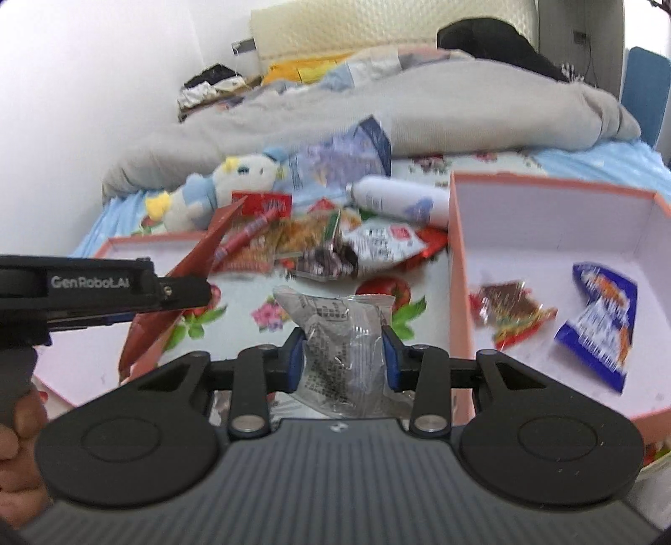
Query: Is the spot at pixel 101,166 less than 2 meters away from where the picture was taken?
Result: Yes
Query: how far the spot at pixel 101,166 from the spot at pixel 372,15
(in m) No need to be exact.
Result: 1.68 meters
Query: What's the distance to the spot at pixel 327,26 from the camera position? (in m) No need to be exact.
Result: 1.49 meters
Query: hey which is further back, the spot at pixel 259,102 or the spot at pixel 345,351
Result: The spot at pixel 259,102
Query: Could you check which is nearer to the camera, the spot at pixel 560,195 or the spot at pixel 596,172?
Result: The spot at pixel 560,195
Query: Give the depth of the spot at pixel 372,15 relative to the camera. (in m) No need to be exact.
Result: 1.42 meters
